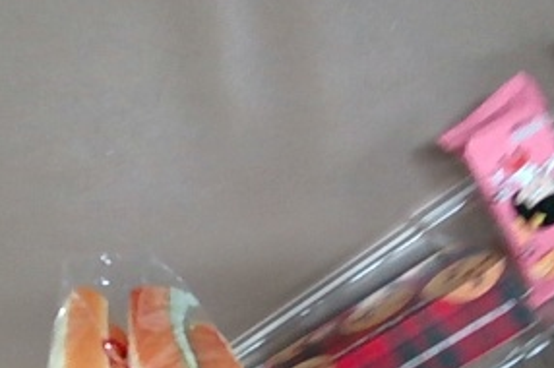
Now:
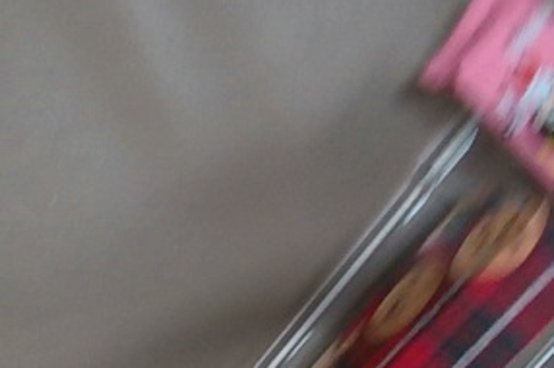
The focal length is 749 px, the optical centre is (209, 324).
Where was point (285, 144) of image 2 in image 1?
[315, 163]
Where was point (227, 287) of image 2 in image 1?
[232, 267]
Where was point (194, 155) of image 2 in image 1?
[238, 150]
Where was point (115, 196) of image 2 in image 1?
[163, 164]
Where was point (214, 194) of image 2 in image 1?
[244, 187]
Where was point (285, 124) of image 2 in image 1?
[319, 148]
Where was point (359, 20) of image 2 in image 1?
[402, 83]
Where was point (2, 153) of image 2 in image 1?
[81, 101]
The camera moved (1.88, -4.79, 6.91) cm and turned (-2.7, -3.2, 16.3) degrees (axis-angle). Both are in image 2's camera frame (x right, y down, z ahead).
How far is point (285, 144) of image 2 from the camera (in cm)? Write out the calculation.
In image 1: (315, 163)
Lens distortion: small
With the camera's turn undone = (315, 163) rotated by (2.7, 3.2, -16.3) degrees = (303, 95)
Parallax in y = 95 - 144 = -49 px
Pixels from centre = 95 - 324 = -229 px
Depth = (focal length · move down - pixels from centre · move ahead) / parallax = (749 · (-4.79) - (-229) · 6.91) / (-49) = (-3587.71 - (-1582.39)) / (-49) = -2005.32 / (-49) = 40.9 cm
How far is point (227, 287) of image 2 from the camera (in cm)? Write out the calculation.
In image 1: (232, 267)
Lens distortion: small
With the camera's turn undone = (232, 267) rotated by (2.7, 3.2, -16.3) degrees = (252, 221)
Parallax in y = 221 - 287 = -66 px
Pixels from centre = 221 - 324 = -103 px
Depth = (focal length · move down - pixels from centre · move ahead) / parallax = (749 · (-4.79) - (-103) · 6.91) / (-66) = (-3587.71 - (-711.73)) / (-66) = -2875.98 / (-66) = 43.6 cm
